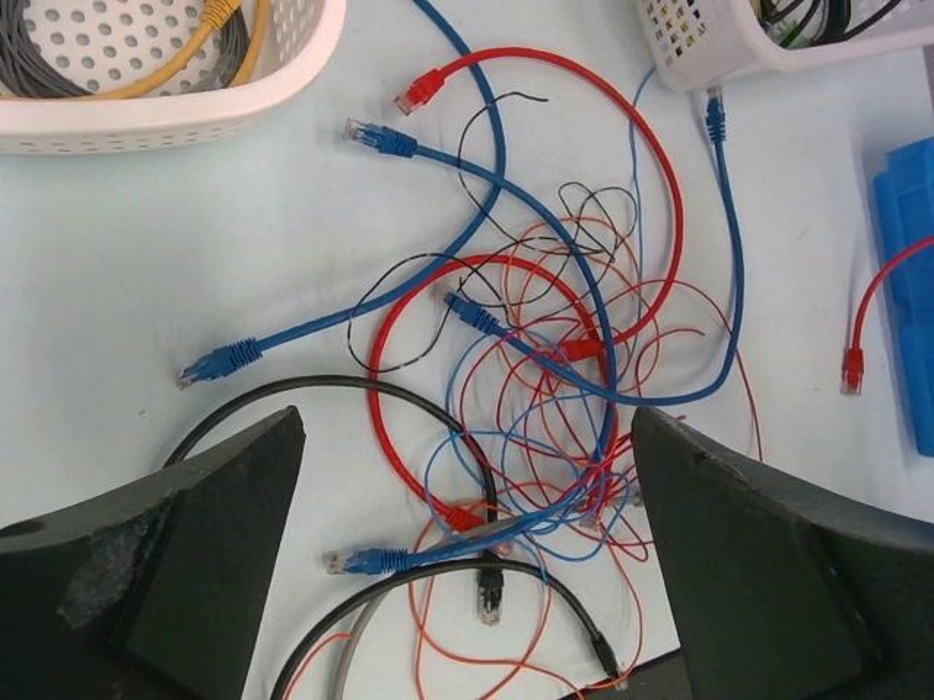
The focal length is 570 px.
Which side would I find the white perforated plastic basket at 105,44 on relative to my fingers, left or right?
left
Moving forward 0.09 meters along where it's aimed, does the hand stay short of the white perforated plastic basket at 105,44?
yes
